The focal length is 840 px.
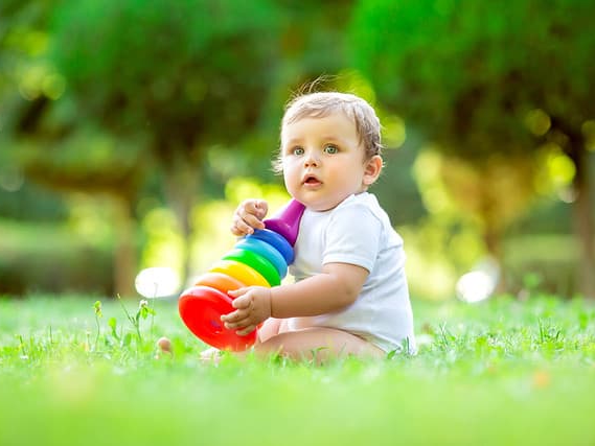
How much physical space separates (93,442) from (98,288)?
1803cm

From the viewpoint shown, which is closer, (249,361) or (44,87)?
(249,361)

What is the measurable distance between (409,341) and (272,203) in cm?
2472

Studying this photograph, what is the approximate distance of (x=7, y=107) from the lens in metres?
17.5

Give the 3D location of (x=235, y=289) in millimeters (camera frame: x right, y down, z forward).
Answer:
(-236, 256, 3224)

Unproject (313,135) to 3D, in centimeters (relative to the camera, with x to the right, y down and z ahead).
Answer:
(6, -36, 345)

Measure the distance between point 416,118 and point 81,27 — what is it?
15.2 ft

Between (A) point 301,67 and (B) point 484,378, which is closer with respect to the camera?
(B) point 484,378

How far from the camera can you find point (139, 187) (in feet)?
64.9

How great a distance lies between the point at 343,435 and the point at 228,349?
57.3 inches

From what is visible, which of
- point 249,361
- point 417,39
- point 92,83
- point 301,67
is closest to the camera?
point 249,361

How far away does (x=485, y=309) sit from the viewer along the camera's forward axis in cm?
631

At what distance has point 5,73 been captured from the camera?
56.1 ft

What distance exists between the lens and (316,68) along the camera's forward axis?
49.9 feet

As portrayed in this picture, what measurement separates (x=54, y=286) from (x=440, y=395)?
17.4 meters

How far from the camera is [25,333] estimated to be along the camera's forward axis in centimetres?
491

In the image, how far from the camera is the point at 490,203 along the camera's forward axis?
16082 mm

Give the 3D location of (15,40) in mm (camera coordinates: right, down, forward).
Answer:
(-5575, -3613, 16698)

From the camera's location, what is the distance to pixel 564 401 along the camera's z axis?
2175 millimetres

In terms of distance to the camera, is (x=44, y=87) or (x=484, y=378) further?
(x=44, y=87)

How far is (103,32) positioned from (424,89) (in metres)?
4.29

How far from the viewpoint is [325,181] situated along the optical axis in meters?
3.44

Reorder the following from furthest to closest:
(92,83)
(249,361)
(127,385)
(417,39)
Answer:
(92,83)
(417,39)
(249,361)
(127,385)
